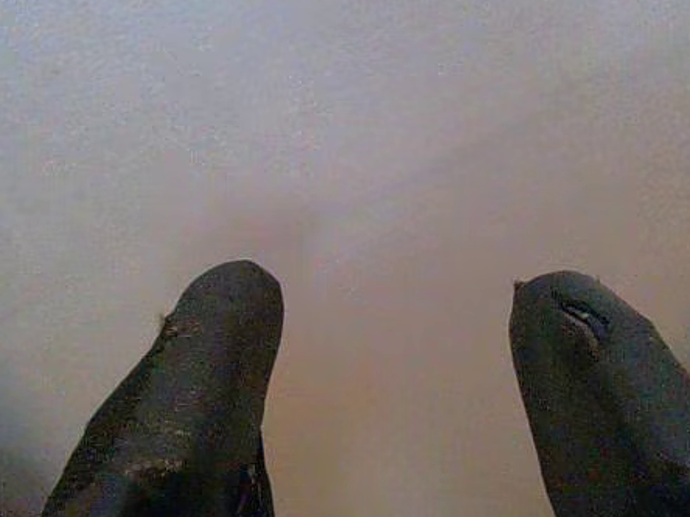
How far back from the surface at (151, 48) is the surface at (398, 121) along the optical axis? [cm] A rough figure will do. Say it as you would aloud.
Four centimetres

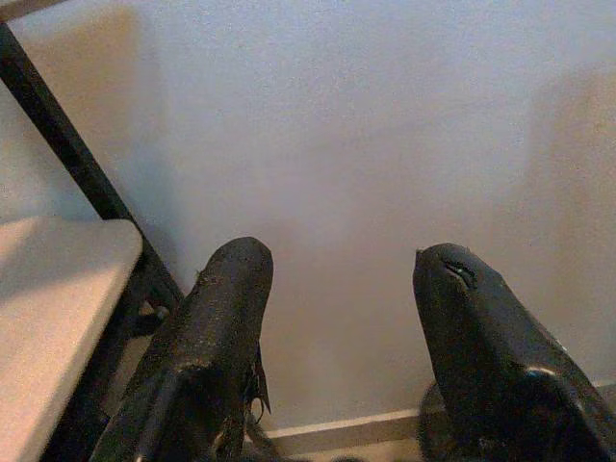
How far back from the surface at (201, 82) is the surface at (156, 211) along the optical axis? [cm] A rough figure will do. Say it as you would aloud.
Eight centimetres

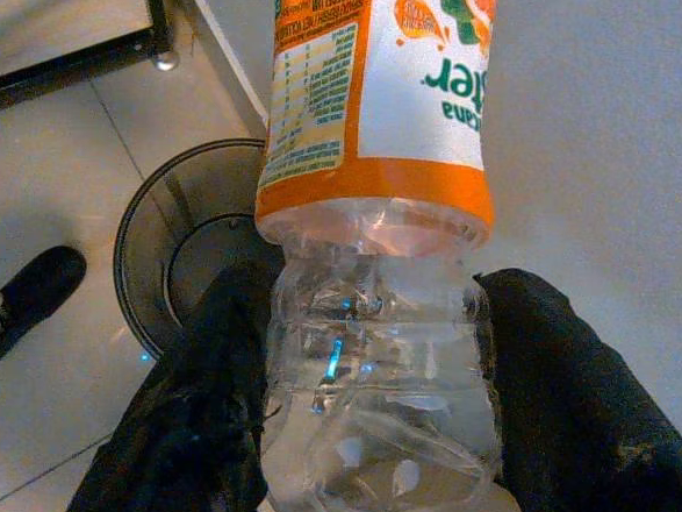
How far back from the surface at (551, 296) is the surface at (6, 356) along the optical axis? [cm] A rough figure will do. Say it as you would aloud.
Fifty-two centimetres

